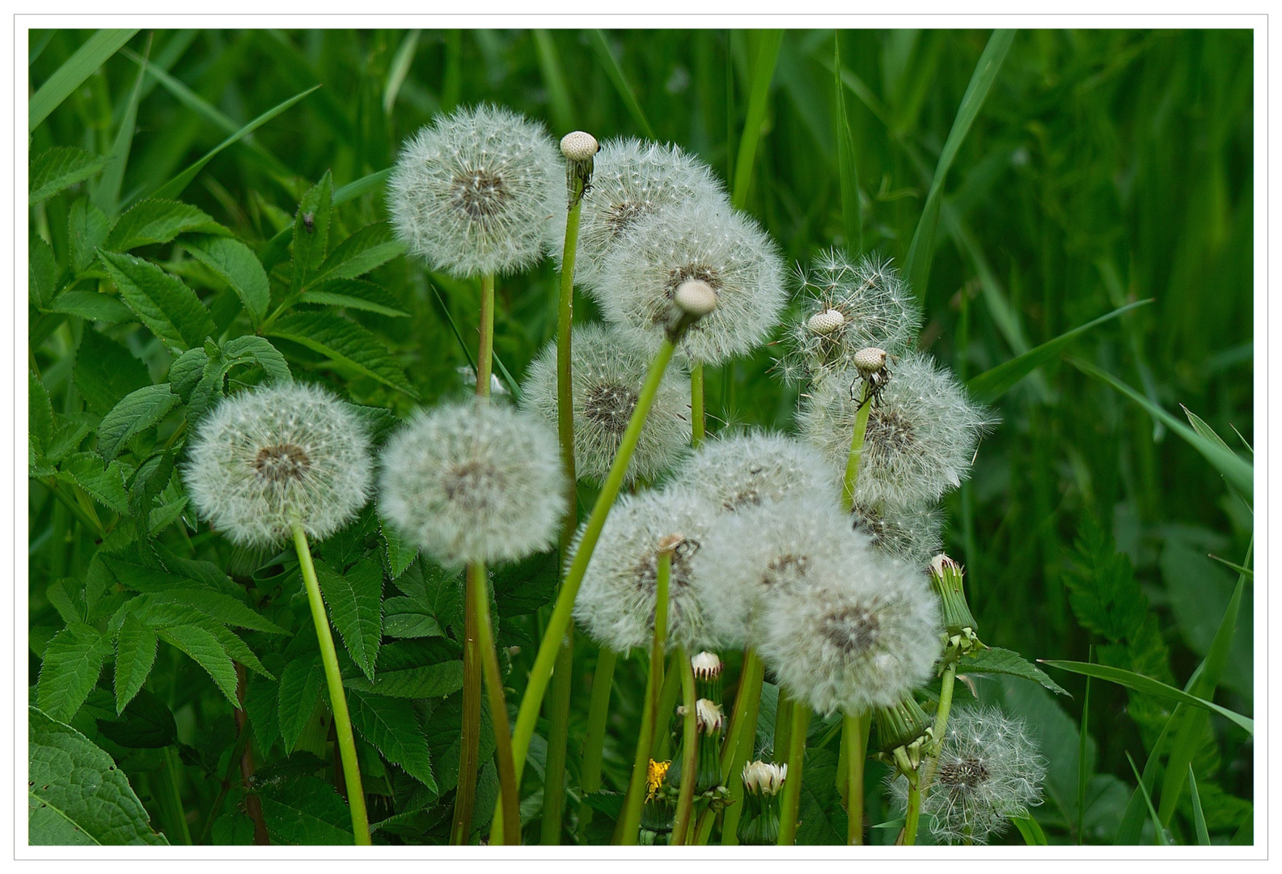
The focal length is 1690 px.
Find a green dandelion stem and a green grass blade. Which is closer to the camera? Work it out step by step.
Green dandelion stem: pixel (335, 689), depth: about 39.3 cm
Green grass blade: pixel (950, 153), depth: about 48.6 cm
Depths: 39.3 < 48.6
Closer to the camera: green dandelion stem
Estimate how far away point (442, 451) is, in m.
0.373
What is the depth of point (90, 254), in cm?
51.5
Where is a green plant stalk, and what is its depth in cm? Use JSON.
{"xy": [565, 540], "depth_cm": 44.7}
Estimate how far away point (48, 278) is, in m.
0.517
